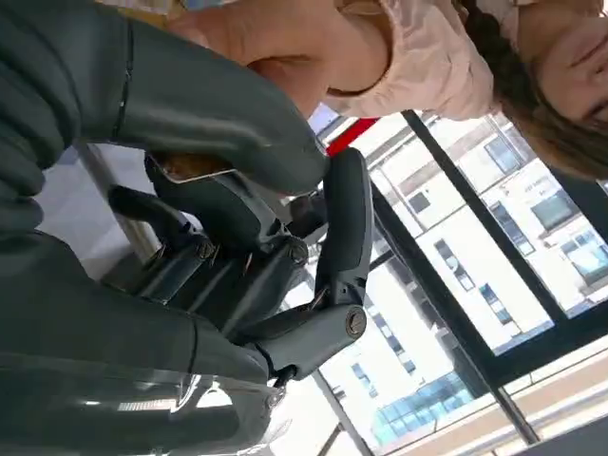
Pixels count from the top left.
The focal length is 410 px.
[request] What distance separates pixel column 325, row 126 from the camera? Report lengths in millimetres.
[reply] About 3116mm.
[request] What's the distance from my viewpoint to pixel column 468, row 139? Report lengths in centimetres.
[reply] About 298cm.
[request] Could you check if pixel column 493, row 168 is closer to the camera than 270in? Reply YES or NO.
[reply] YES.
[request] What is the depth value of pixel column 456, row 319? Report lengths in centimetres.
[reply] About 306cm.
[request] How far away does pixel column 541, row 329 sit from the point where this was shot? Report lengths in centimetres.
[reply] About 279cm.
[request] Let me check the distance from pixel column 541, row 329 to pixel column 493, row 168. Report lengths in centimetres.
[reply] About 119cm.
